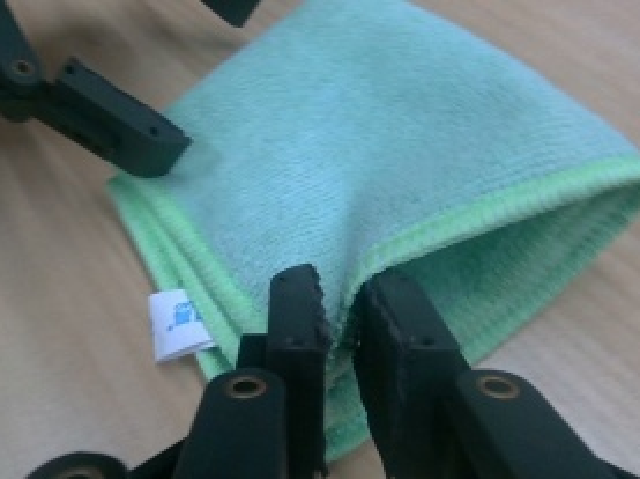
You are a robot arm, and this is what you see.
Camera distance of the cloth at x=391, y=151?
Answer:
About 0.130 meters.
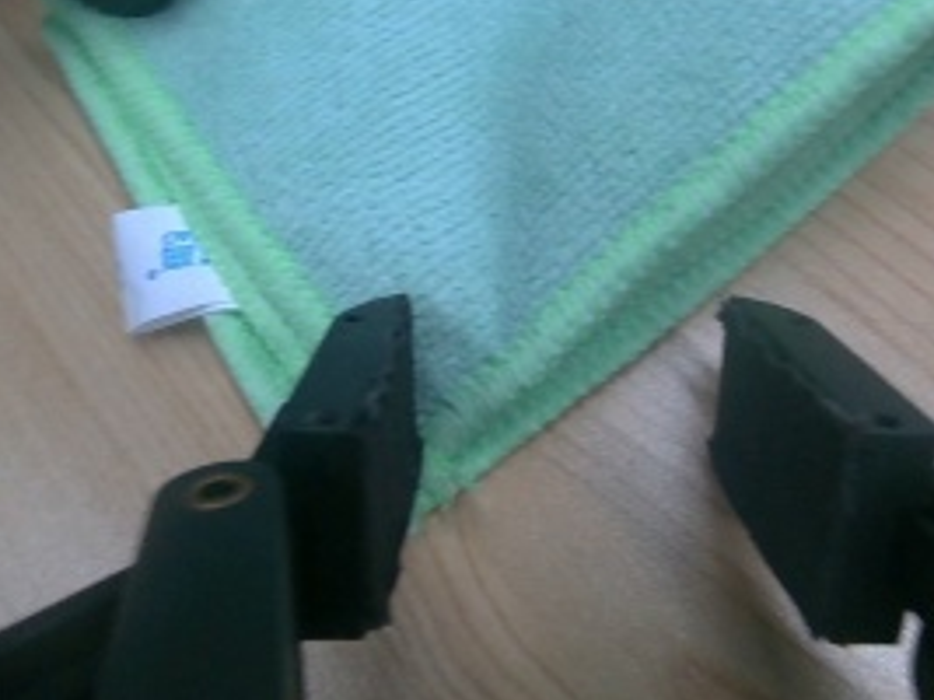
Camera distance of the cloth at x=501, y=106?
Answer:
About 0.122 meters.
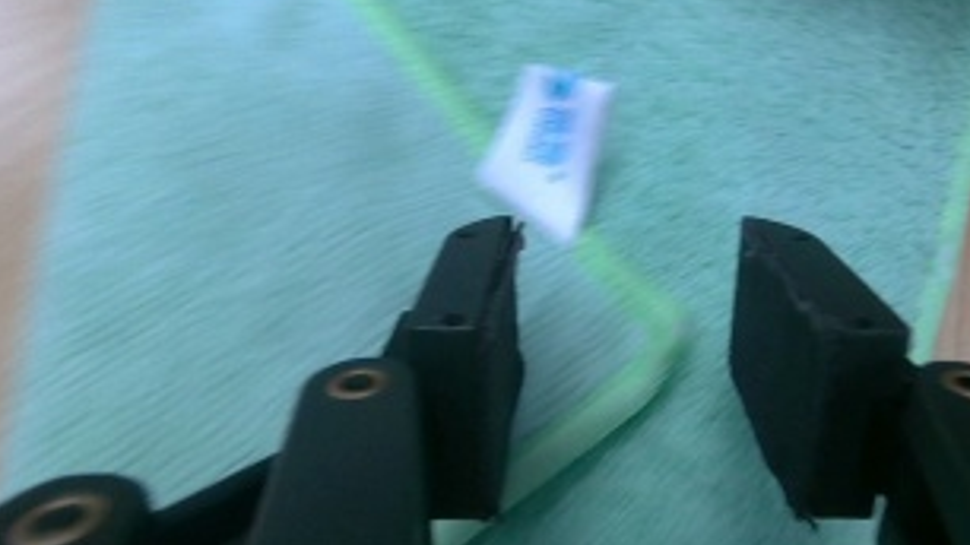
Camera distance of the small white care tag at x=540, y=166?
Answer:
About 0.147 meters.
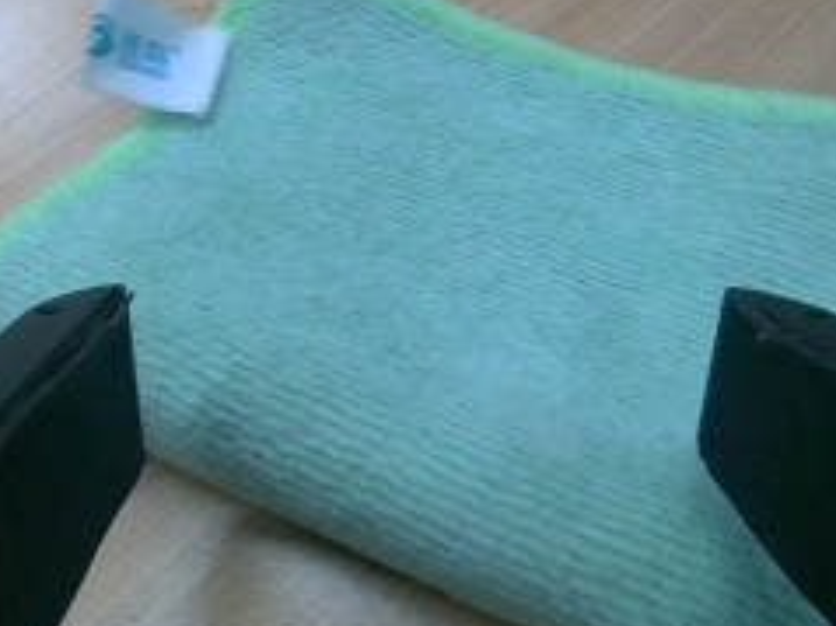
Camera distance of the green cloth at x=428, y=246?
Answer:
About 0.148 meters.
